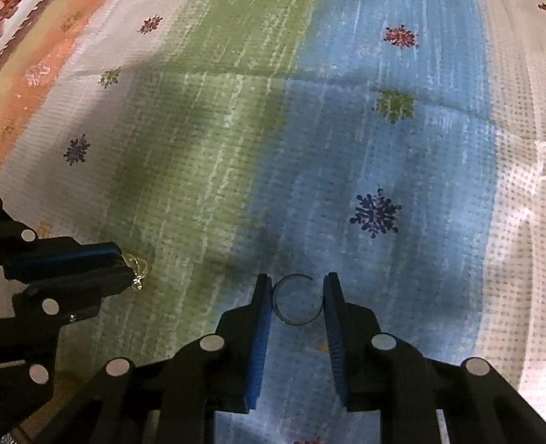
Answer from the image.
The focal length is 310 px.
### Say which is nearer to the lens: the surface at (168, 42) or the surface at (265, 158).
the surface at (265, 158)

### Along the viewing direction, how far away is the surface at (126, 330)? Answer in cm.
~14.3 centimeters

### Tell me the distance from the viewpoint to the surface at (111, 186). Answer in cm.
~16.4 centimeters

### Looking at this photo, what's the depth of the surface at (453, 289)? Answer in cm.
~11.9 centimeters

### Estimate the camera's range to the surface at (83, 370). Answer in cm.
~14.0 centimeters

### Distance between the surface at (83, 370) and the surface at (265, 158) please
Answer in cm.
~16.0 centimeters

### What's the depth of the surface at (443, 139) in this frame? Answer in cm.
~13.5 centimeters

### Measure the straight-line distance from the surface at (111, 186) to the surface at (443, 139). Answer in cm.
~18.4 centimeters

